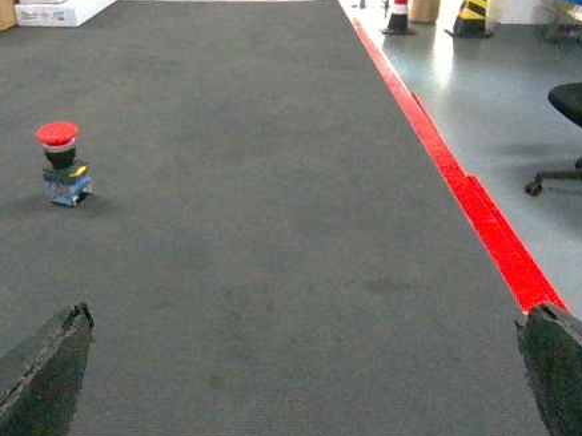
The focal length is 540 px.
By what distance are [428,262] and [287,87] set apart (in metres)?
0.477

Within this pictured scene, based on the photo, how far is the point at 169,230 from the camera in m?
0.499

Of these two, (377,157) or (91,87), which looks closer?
(377,157)

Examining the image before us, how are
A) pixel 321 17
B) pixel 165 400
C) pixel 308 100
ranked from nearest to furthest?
pixel 165 400 → pixel 308 100 → pixel 321 17

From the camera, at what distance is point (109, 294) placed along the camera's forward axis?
0.419 metres

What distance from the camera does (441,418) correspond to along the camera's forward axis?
1.131 feet

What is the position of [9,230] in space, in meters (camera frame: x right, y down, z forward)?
(-0.264, 0.012, 0.484)

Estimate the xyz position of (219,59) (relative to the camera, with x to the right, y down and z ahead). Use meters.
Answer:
(-0.133, -0.293, 0.966)

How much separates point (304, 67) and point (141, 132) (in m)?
0.368

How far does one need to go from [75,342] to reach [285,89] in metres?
0.794

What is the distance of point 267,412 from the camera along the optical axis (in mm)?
339

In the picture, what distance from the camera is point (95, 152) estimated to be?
24.95 inches

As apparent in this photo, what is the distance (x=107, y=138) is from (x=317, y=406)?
46.5 centimetres

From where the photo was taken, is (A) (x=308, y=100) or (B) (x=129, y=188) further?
(A) (x=308, y=100)

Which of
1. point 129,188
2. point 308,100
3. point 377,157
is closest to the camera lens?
point 129,188

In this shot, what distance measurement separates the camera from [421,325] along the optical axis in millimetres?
412

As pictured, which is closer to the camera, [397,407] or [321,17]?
[397,407]

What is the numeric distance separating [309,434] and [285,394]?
0.031 metres

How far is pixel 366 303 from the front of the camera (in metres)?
0.429

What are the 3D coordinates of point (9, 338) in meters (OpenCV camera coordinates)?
(-0.203, 0.087, 0.374)

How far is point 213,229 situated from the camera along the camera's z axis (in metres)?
0.503

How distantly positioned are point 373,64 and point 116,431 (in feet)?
2.647

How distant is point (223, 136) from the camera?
2.270ft
